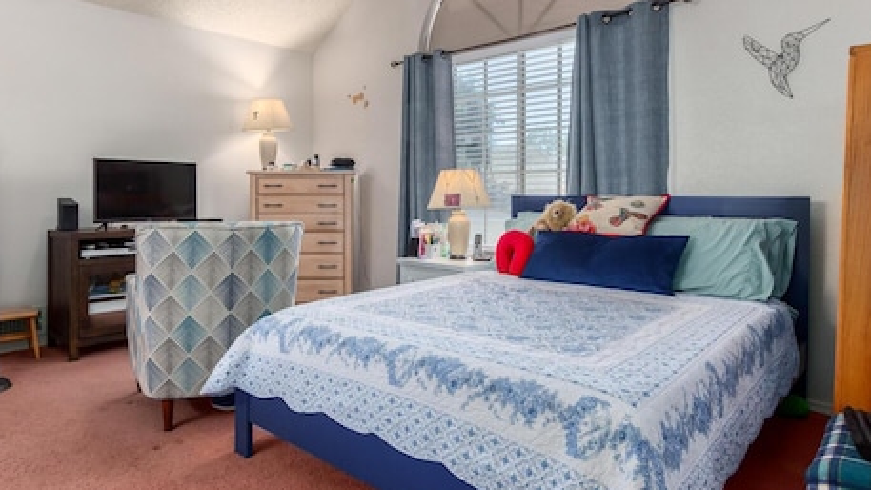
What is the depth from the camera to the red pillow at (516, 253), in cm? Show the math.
Edges: (514, 229), (514, 276)
True span across the line of sight ~ 26.1 cm
Apparent span = 276 - 229 = 47 px
Focal length ~ 560 px
Distance from the camera = focal length * true span / apparent span = 560 * 26.1 / 47 = 311.0 cm
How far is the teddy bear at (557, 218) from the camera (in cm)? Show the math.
Edges: (532, 230), (576, 207)
True span across the line of sight ~ 28.4 cm
Apparent span = sqrt((576 - 532)**2 + (230 - 207)**2) = 50 px
Distance from the camera = focal length * true span / apparent span = 560 * 28.4 / 50 = 318.1 cm
